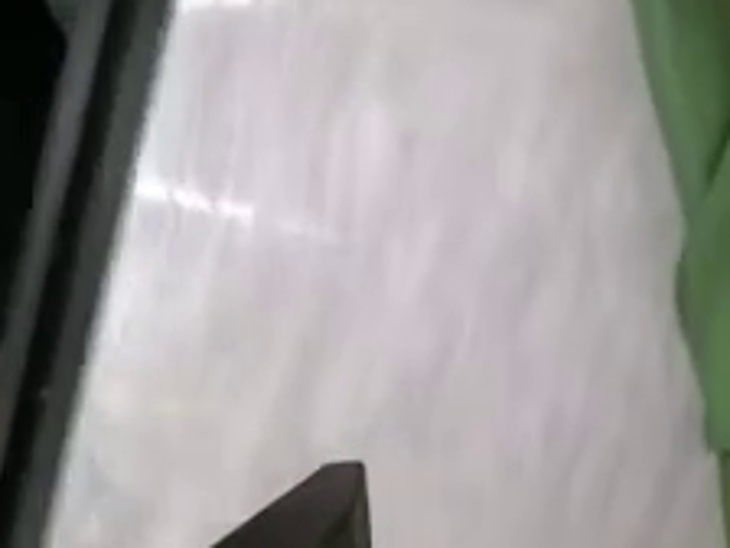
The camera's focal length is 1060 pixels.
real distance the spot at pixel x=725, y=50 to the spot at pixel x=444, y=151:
5 centimetres
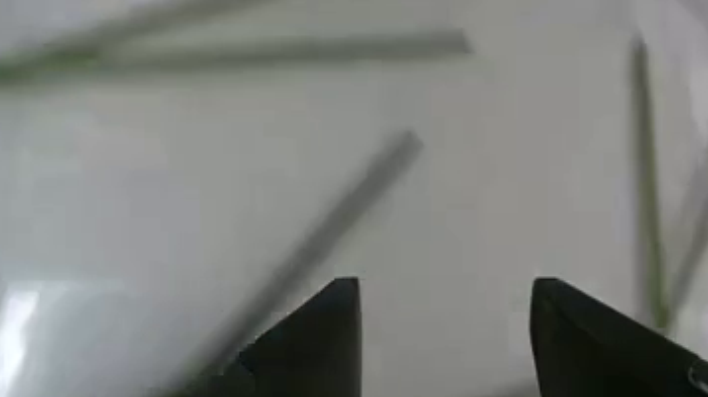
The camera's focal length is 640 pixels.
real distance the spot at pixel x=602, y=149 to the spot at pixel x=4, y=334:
23 centimetres
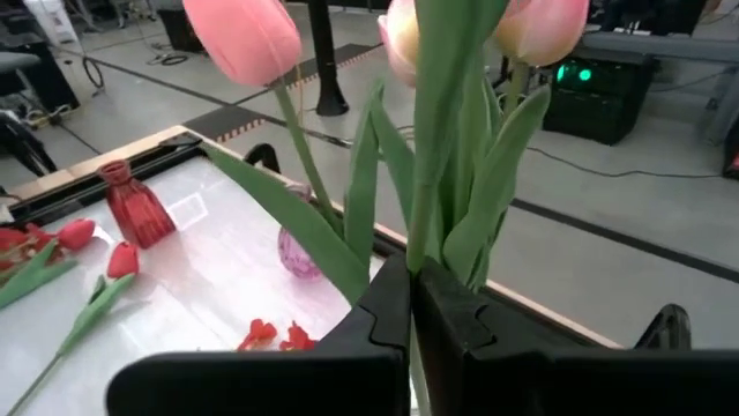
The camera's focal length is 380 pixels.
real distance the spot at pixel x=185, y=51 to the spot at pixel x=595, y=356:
568 centimetres
